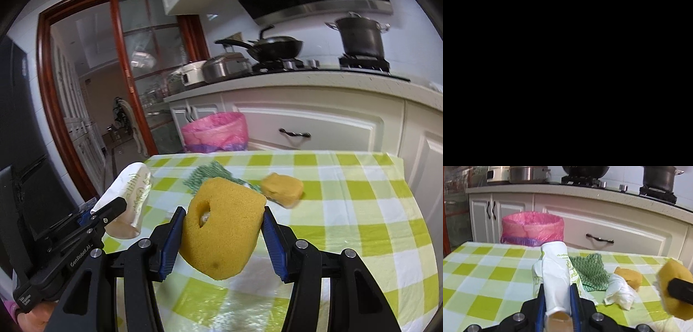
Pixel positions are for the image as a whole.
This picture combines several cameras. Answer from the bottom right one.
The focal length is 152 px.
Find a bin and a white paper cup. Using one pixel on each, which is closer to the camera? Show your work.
Bin: at (532, 230), depth ≈ 47.9 cm
White paper cup: at (555, 279), depth ≈ 11.7 cm
Compare the depths: 11.7 < 47.9
Answer: white paper cup
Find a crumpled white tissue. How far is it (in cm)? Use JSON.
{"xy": [619, 293], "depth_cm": 25.0}
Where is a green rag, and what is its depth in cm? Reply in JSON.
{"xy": [591, 271], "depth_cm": 28.5}
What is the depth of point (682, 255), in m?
0.465
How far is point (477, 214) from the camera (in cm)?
107.4
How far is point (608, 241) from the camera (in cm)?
61.4
